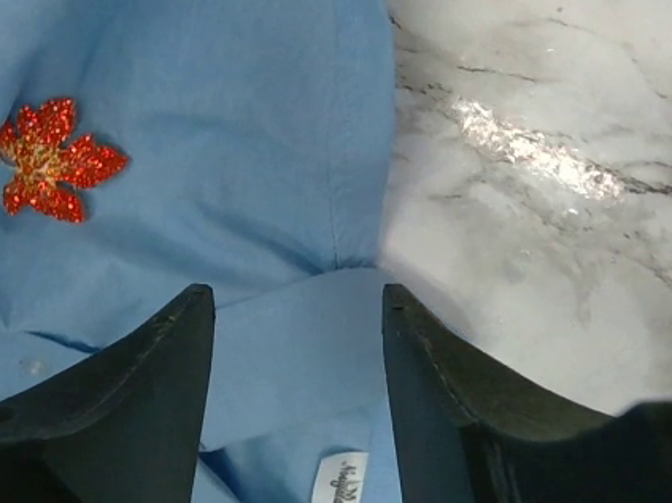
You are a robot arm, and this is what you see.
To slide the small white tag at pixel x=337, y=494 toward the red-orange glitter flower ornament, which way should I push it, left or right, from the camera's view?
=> left
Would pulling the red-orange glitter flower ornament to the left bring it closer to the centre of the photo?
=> no
